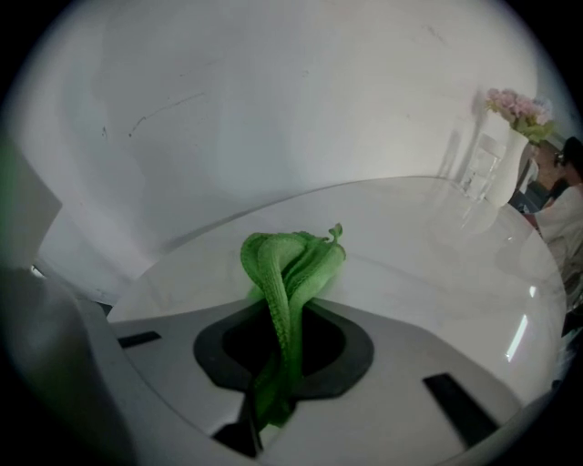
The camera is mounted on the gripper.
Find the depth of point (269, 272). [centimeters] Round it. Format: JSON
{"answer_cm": 9}
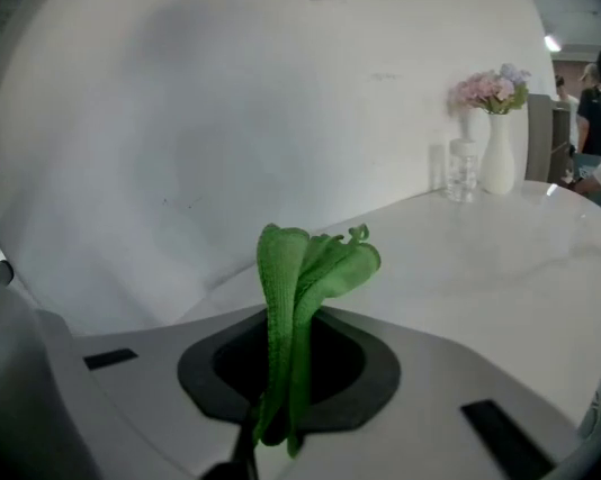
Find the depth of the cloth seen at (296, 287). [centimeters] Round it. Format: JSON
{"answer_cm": 10}
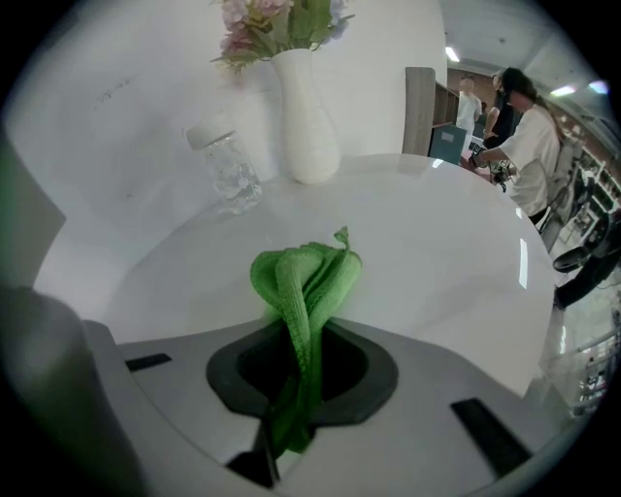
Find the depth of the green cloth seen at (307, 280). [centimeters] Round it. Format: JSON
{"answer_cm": 10}
